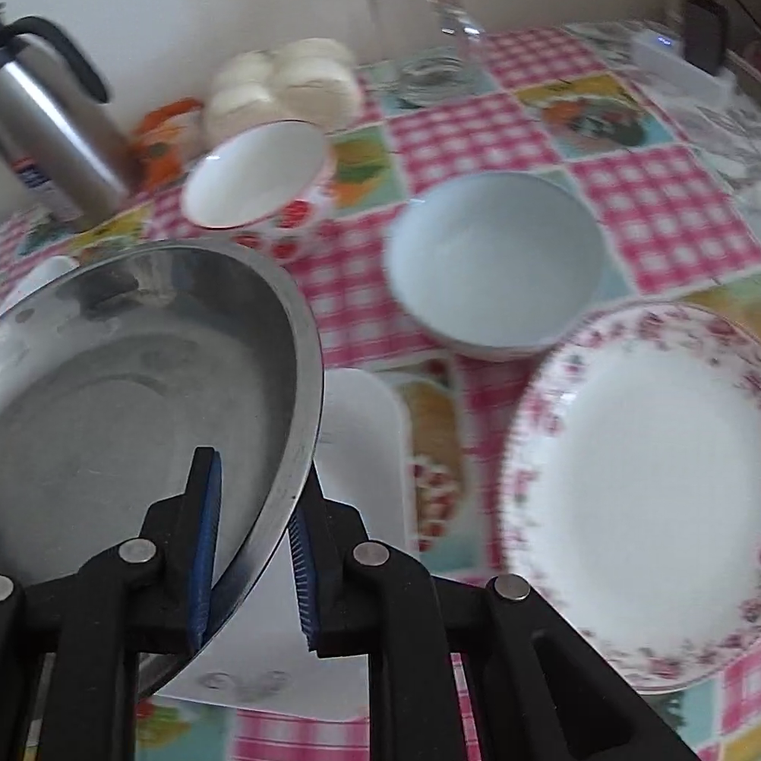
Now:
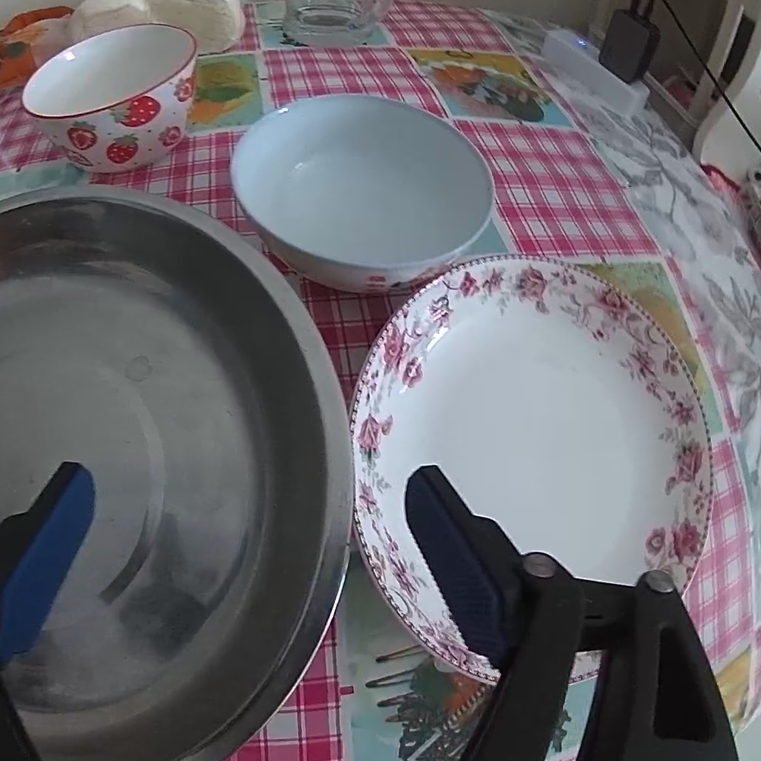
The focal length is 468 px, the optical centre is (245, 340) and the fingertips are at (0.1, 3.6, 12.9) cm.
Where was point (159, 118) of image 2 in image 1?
[312, 216]
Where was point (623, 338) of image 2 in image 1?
[735, 362]
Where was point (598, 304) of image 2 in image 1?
[710, 334]
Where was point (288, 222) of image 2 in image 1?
[439, 305]
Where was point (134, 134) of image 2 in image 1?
[294, 234]
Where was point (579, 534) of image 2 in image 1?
[697, 552]
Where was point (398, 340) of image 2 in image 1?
[540, 400]
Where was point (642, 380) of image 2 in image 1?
[753, 400]
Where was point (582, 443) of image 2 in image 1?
[702, 467]
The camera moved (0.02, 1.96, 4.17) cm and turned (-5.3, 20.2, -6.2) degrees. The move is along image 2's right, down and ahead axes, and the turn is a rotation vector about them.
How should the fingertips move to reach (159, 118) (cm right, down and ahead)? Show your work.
In image 1: (312, 216)
Lens distortion: too large to triangulate
Depth by eye ≈ 24.3 cm
Right of the camera ≈ -4.9 cm
Down from the camera ≈ -12.8 cm
Offset = (right, down, depth) − fingertips = (-4.9, -12.8, 24.3) − (0.1, 3.6, 12.9) = (-5.0, -16.4, 11.4) cm
Between the fingers? no
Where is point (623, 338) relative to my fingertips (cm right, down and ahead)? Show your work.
In image 1: (735, 362)
Lens distortion: too large to triangulate
Depth by eye ≈ 17.5 cm
Right of the camera ≈ 18.6 cm
Down from the camera ≈ -0.1 cm
Offset = (right, down, depth) − fingertips = (18.6, -0.1, 17.5) − (0.1, 3.6, 12.9) = (18.5, -3.7, 4.6) cm
Between the fingers? no
